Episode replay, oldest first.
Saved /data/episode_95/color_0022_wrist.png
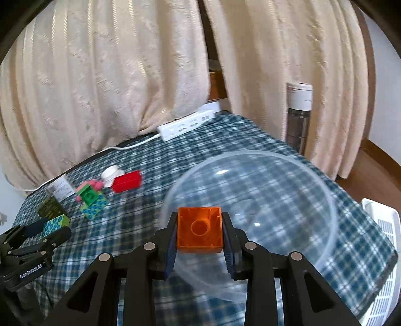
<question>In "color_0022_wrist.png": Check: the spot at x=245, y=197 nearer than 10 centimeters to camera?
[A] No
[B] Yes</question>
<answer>A</answer>
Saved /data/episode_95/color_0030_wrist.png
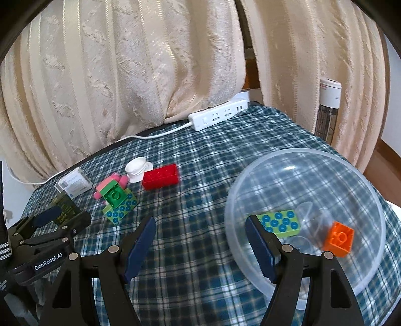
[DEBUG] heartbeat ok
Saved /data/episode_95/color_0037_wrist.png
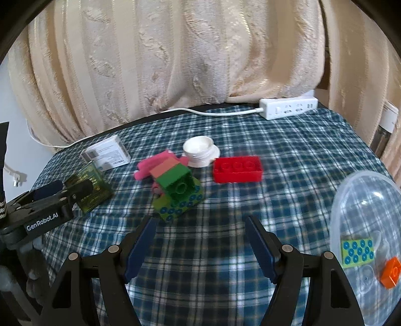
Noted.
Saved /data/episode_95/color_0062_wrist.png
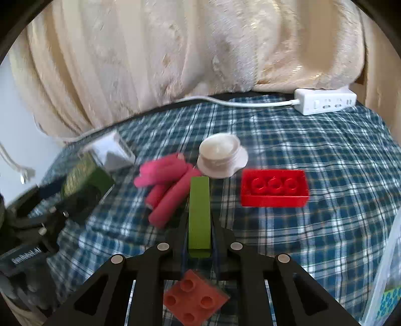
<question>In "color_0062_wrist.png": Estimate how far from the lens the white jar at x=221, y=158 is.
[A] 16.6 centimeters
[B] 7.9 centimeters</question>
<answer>A</answer>
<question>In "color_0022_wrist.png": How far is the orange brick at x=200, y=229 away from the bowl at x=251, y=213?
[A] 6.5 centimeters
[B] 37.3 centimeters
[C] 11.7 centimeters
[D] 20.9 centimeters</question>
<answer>C</answer>
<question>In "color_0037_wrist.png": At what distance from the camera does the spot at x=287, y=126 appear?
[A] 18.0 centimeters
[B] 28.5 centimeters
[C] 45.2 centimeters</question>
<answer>B</answer>
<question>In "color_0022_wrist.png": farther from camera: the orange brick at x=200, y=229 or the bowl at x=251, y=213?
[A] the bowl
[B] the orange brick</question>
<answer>A</answer>
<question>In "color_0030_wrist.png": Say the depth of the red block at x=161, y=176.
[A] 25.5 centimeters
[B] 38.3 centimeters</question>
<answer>A</answer>
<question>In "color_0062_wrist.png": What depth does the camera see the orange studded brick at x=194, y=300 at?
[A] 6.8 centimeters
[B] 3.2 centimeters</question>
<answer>A</answer>
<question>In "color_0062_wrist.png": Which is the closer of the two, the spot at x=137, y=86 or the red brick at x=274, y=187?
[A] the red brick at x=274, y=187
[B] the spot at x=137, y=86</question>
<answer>A</answer>
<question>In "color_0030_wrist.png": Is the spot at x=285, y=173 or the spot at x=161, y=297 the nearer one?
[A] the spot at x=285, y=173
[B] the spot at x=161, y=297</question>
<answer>B</answer>
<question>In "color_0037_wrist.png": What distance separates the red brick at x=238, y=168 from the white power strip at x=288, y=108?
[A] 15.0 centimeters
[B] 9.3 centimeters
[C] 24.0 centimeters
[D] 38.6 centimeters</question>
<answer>C</answer>
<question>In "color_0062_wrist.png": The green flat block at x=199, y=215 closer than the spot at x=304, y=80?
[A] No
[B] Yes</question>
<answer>B</answer>
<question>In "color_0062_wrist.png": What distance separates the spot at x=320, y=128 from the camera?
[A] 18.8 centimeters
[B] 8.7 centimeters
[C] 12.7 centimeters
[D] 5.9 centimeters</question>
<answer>A</answer>
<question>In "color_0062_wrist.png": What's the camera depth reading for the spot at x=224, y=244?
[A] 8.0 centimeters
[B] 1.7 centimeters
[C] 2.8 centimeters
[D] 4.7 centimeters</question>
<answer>A</answer>
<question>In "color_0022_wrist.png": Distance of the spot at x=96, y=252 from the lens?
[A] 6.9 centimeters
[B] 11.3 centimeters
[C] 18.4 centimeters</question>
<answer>C</answer>
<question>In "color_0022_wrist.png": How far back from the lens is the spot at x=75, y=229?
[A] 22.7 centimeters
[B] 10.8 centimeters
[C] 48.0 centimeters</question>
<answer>A</answer>
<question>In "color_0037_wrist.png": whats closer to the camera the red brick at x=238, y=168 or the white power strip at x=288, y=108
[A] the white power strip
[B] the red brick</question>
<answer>B</answer>
